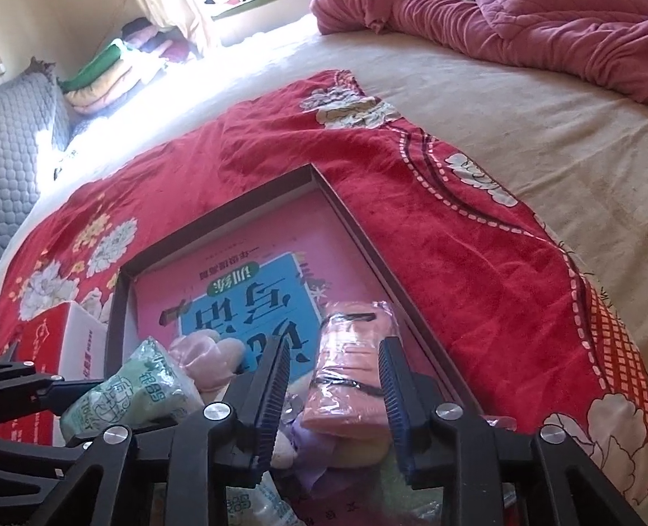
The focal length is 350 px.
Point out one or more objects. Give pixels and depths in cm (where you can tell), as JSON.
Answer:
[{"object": "wrapped pink cloth", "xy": [352, 377], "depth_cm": 14.5}, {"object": "pink quilt", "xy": [595, 19]}]

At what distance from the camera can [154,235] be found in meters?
0.403

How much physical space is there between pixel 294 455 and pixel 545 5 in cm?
66.4

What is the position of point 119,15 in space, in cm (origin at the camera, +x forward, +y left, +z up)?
(180.5, 161.5, 190.0)

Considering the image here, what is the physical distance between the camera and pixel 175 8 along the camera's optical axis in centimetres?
185.6

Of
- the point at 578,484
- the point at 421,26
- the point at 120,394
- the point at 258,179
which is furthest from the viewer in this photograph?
the point at 421,26

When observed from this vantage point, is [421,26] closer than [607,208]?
No

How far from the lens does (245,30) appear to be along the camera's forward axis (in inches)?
90.43

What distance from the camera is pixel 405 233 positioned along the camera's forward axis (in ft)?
0.840

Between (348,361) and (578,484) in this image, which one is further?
(348,361)

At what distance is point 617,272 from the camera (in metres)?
0.173

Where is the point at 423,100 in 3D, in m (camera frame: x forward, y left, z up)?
(0.420, -0.134, 0.222)

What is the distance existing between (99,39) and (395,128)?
285.4cm

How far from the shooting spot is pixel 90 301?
339 mm

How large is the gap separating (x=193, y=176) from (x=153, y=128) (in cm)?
50.8

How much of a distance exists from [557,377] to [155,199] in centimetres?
52.8

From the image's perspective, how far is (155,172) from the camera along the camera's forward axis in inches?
21.90

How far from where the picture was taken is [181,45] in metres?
1.973
